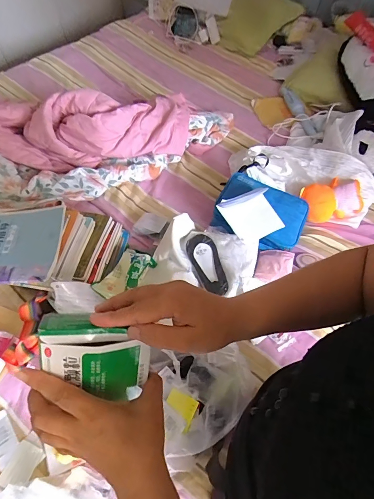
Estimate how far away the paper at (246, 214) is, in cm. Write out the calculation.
Endpoints: (219, 212), (267, 189)
True size ≈ 15.5 cm
Size in pixels = √((267 - 219)² + (212 - 189)²) = 53 px
Focal length ≈ 310 px
Distance from the camera = focal length · true size / size in pixels = 310 · 15.5 / 53 = 90.7 cm
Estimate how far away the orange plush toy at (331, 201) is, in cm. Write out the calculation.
Endpoints: (300, 197), (362, 197)
True size ≈ 20.5 cm
Size in pixels = 362 - 300 = 62 px
Distance from the camera = focal length · true size / size in pixels = 310 · 20.5 / 62 = 102.5 cm
